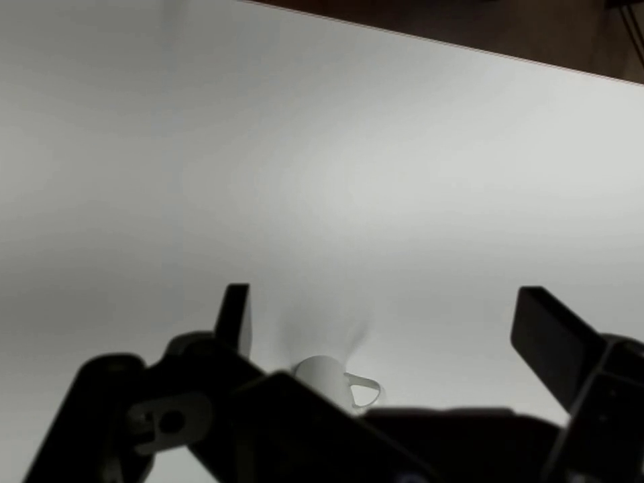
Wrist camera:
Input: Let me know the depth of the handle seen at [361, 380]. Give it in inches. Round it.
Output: ~26 inches
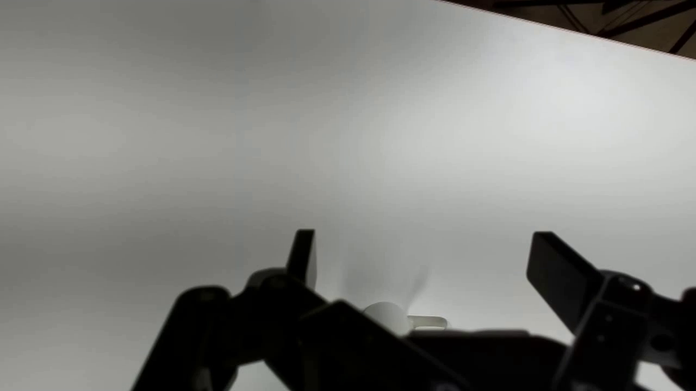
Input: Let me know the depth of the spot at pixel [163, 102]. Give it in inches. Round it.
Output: ~20 inches
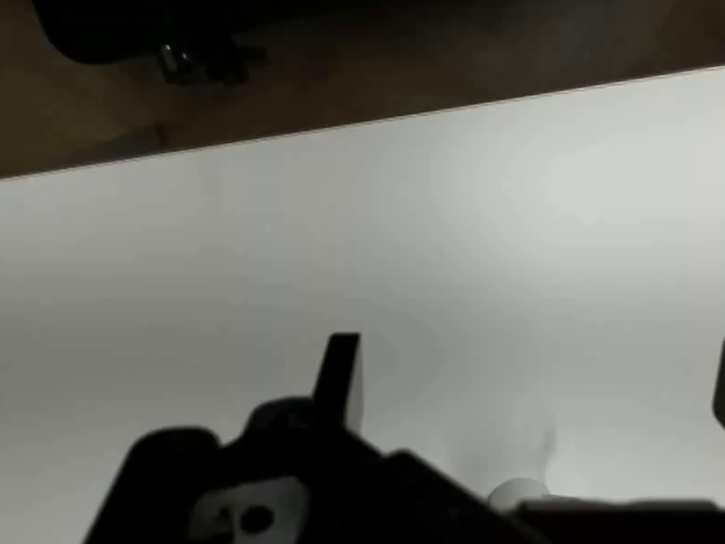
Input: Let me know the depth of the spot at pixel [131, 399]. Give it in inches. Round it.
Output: ~28 inches
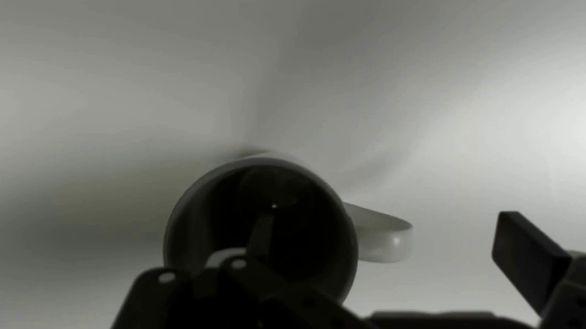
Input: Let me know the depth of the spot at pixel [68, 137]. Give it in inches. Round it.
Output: ~12 inches
